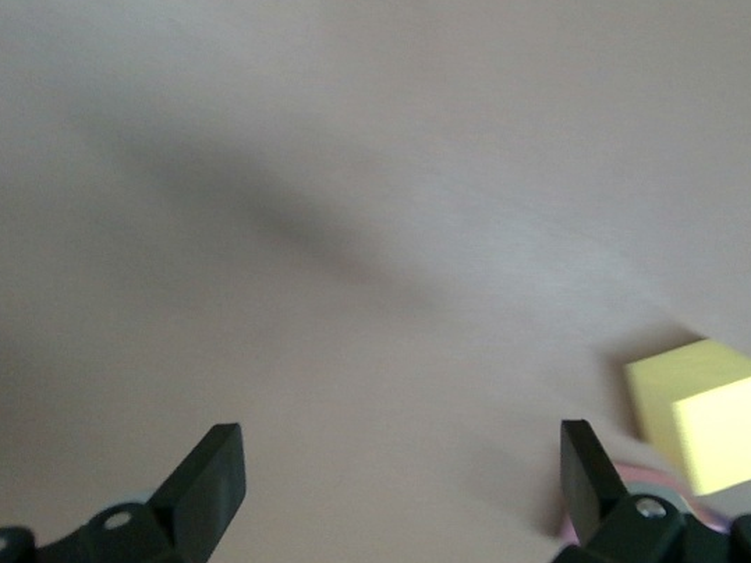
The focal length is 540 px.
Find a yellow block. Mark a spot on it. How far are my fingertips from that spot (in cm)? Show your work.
Where the fingertips would meet: pixel (404, 428), depth ~ 16.4 cm
Yellow block: pixel (709, 404), depth ~ 30.4 cm
Ahead = object depth - fingertip depth = 30.4 - 16.4 = 14.0 cm
Right of the fingertips ~ 16.4 cm
Down from the fingertips ~ 3.8 cm
Distance = sqrt(ahead**2 + right**2 + down**2) = sqrt(14.0**2 + 16.4**2 + 3.8**2) = 21.9 cm
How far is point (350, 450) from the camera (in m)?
0.351
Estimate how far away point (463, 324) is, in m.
0.352
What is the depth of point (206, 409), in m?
0.341
